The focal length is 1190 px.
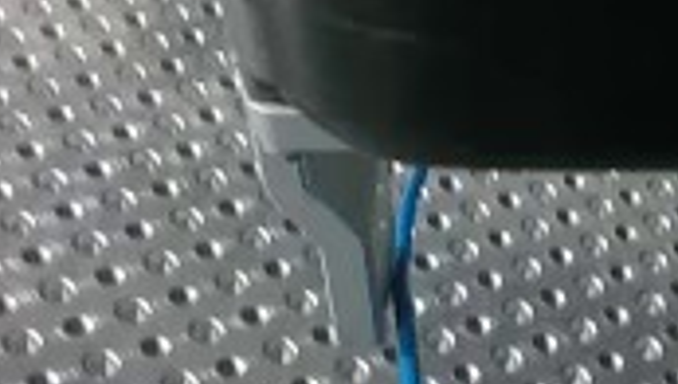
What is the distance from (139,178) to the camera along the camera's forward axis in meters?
0.368

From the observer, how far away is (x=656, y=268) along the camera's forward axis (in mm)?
377

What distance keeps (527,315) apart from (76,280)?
127mm

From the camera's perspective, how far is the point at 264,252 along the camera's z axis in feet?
1.151

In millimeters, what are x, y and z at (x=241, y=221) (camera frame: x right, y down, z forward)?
(-29, 9, 360)

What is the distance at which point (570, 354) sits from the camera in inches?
13.24

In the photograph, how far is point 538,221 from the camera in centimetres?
38.1

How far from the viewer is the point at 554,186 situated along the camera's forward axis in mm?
395

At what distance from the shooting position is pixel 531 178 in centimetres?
39.7

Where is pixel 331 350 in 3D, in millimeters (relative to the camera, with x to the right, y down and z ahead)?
(-2, 43, 325)

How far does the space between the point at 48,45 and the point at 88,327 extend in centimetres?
12.5

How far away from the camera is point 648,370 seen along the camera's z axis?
13.20 inches

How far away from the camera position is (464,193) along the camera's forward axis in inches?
15.17

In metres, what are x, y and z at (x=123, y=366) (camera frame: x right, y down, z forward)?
(-0.054, 0.044, 0.311)
